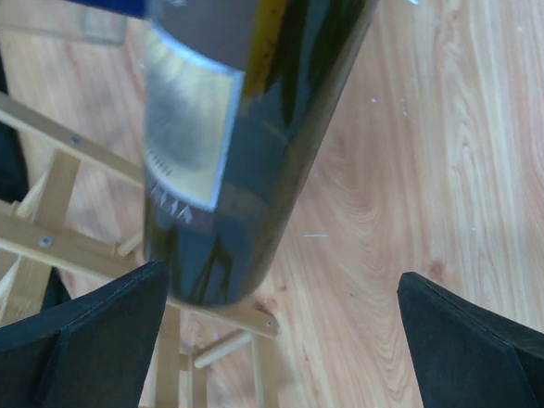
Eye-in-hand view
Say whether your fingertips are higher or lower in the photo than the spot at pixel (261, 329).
Higher.
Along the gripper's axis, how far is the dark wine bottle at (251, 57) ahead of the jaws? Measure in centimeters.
Around 3.2 centimeters.
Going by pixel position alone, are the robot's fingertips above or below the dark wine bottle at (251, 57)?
Below.
